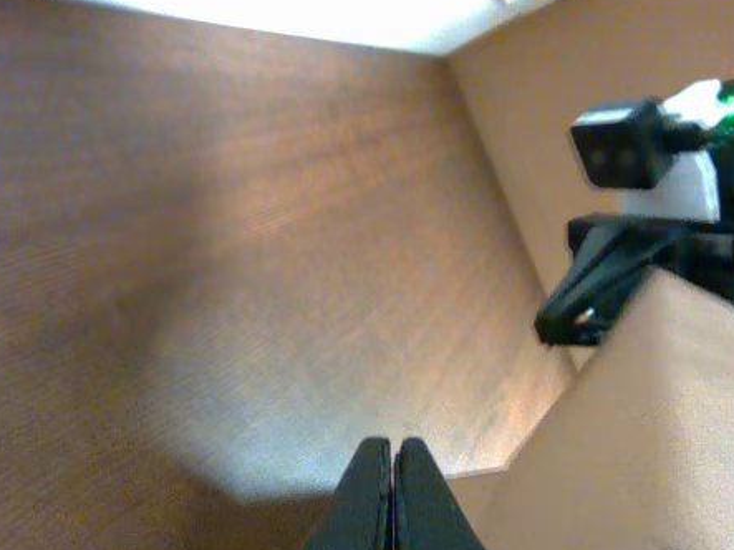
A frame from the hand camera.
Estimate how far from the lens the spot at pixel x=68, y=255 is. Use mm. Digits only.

240

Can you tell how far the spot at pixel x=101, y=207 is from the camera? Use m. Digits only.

0.262

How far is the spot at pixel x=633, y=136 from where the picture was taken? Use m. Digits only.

0.254

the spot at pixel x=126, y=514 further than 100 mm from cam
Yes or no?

yes

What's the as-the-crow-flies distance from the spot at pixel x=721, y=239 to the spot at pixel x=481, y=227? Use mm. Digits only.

477

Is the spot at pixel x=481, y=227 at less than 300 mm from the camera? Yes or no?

no

